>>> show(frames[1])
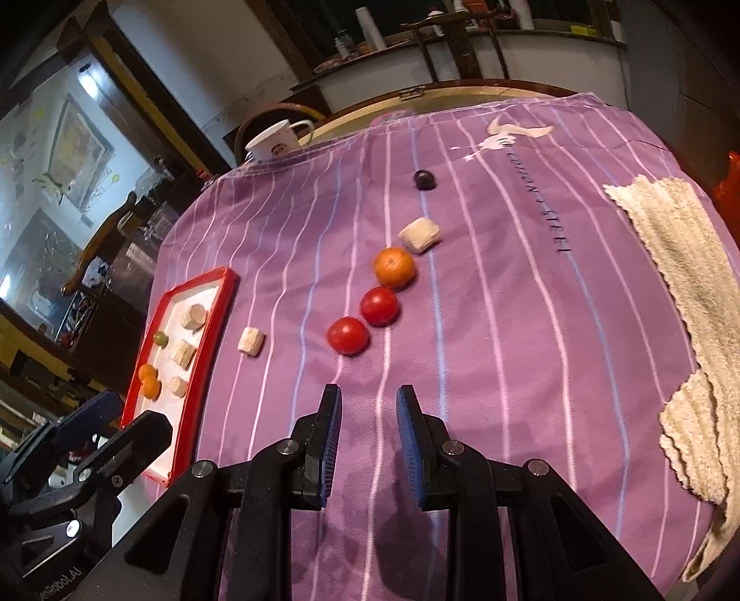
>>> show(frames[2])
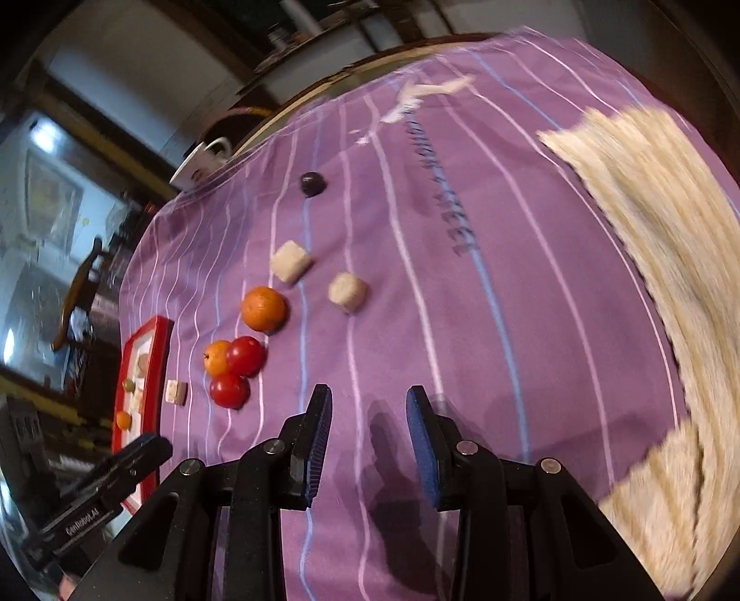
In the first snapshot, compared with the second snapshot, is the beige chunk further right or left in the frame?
right
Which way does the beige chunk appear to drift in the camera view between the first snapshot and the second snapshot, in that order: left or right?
left
